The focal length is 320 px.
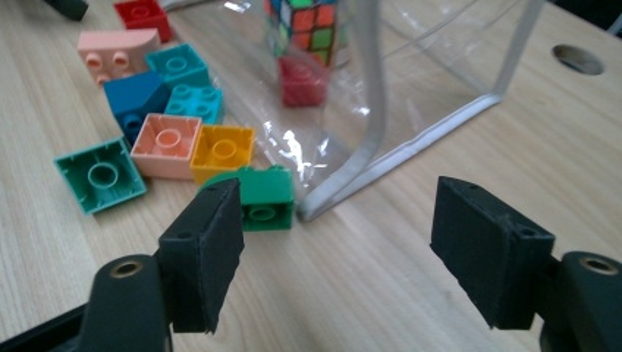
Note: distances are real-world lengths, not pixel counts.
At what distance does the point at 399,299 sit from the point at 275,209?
0.263ft

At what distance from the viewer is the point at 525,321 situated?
0.072 meters

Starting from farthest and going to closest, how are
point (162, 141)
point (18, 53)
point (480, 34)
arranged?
1. point (480, 34)
2. point (18, 53)
3. point (162, 141)

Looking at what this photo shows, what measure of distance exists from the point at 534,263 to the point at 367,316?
10.7 cm

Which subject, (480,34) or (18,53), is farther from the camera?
(480,34)

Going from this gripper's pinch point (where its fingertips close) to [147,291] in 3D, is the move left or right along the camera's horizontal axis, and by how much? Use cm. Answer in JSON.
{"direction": "left", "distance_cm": 3.8}

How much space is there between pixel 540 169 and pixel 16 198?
1.085 ft

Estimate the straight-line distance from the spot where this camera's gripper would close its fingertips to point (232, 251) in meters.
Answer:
0.042

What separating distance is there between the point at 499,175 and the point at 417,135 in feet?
0.202

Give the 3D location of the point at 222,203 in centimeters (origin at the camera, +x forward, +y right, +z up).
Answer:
(8.1, -2.3, -0.7)

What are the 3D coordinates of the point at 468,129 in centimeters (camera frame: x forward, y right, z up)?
(24.2, 12.0, 3.5)

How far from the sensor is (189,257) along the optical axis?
6.6 cm

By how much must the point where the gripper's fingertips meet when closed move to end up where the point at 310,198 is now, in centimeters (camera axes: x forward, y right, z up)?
(6.9, -0.9, -0.6)

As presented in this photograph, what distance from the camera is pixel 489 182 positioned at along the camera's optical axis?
21.5 cm

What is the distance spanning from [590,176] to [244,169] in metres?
0.244

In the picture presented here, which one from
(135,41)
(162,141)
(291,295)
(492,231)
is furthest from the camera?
(135,41)

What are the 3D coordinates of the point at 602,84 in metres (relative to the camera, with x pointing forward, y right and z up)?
(0.296, 0.271, 0.085)

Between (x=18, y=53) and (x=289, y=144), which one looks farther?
(x=18, y=53)

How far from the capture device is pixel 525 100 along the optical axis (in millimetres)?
270

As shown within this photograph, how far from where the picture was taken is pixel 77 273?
0.156 metres

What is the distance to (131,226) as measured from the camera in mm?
173

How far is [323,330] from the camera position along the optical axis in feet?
0.503

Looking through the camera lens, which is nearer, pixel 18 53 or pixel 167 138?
pixel 167 138

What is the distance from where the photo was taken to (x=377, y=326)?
0.157 m

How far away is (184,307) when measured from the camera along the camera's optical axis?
0.069 meters

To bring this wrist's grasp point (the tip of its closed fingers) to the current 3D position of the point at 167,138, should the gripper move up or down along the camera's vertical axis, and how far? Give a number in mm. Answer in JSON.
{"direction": "up", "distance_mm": 28}

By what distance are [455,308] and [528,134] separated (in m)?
0.160
